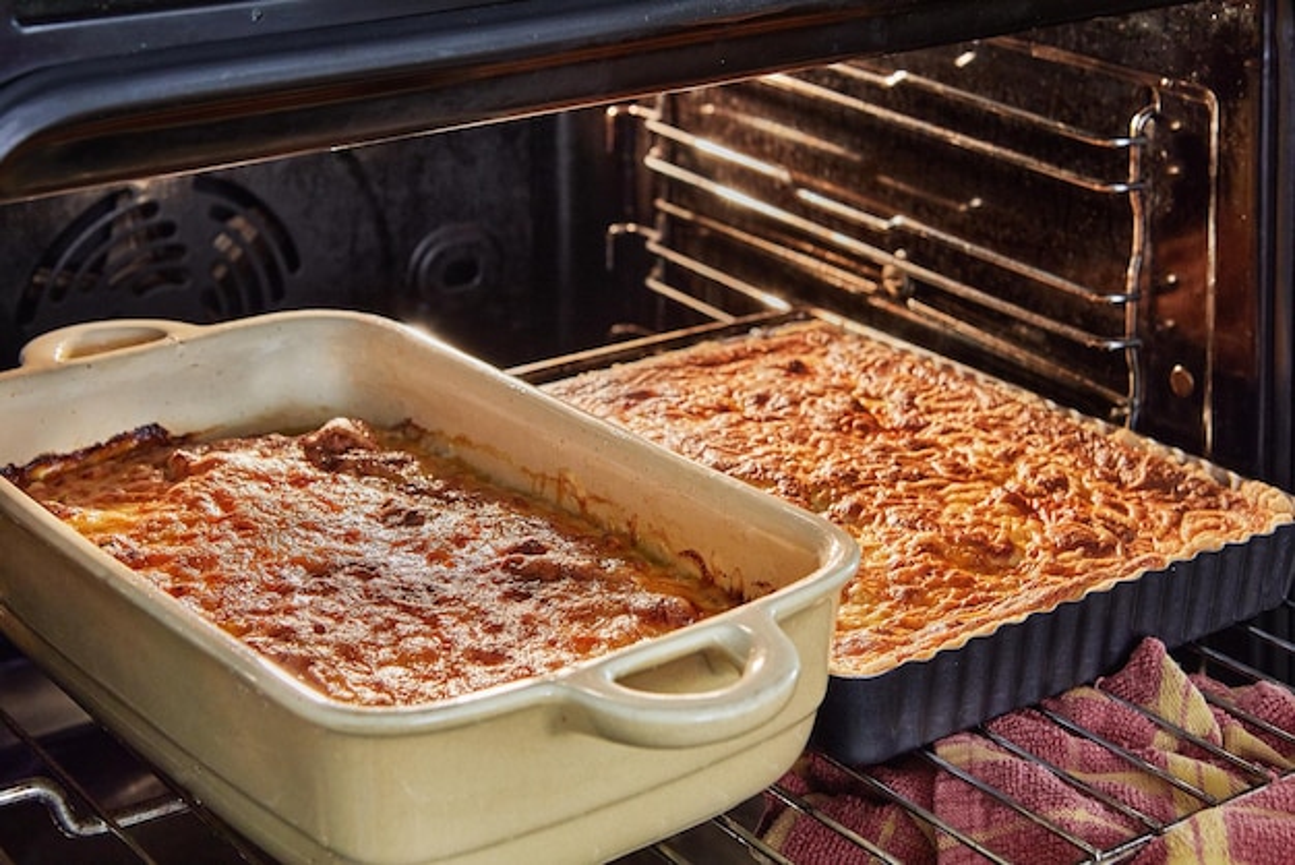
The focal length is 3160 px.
please estimate depth for the oven rack @ (977, 216)
A: 45.1 inches
B: 84.9 inches
C: 24.0 inches
Answer: A
How far is the golden cheese crust @ (925, 476) from where the picture was taken?
A: 81.5 inches
B: 11.6 inches
C: 22.2 inches
D: 42.6 inches
Answer: D
